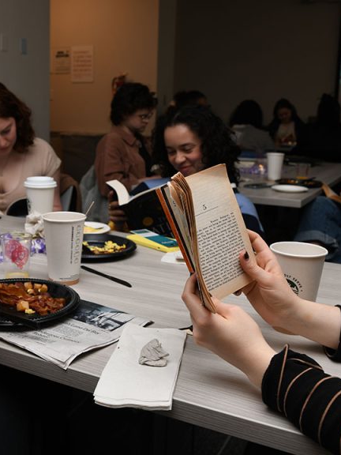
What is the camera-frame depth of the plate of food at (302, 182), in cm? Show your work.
Edge pixels: (275, 182), (322, 183)
Actual size parallel to the image plane: about 27.0 cm
Apparent size = sqrt((322 - 275)^2 + (183 - 182)^2) = 47 px
Focal length: about 510 px
Depth = focal length * actual size / apparent size = 510 * 27.0 / 47 = 293.0 cm
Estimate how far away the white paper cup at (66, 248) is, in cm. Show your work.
Edge pixels: (66, 211), (60, 283)
Actual size parallel to the image plane: about 17.0 cm
Apparent size = sqrt((66 - 60)^2 + (283 - 211)^2) = 72 px
Depth = focal length * actual size / apparent size = 510 * 17.0 / 72 = 120.4 cm
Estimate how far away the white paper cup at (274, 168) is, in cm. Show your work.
Edge pixels: (275, 152), (275, 181)
Actual size parallel to the image plane: about 17.8 cm
Apparent size = 181 - 152 = 29 px
Depth = focal length * actual size / apparent size = 510 * 17.8 / 29 = 313.0 cm
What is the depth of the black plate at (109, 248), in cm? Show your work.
Edge pixels: (82, 249), (137, 247)
Actual size parallel to the image plane: about 16.0 cm
Apparent size = sqrt((137 - 82)^2 + (249 - 247)^2) = 55 px
Depth = focal length * actual size / apparent size = 510 * 16.0 / 55 = 148.4 cm
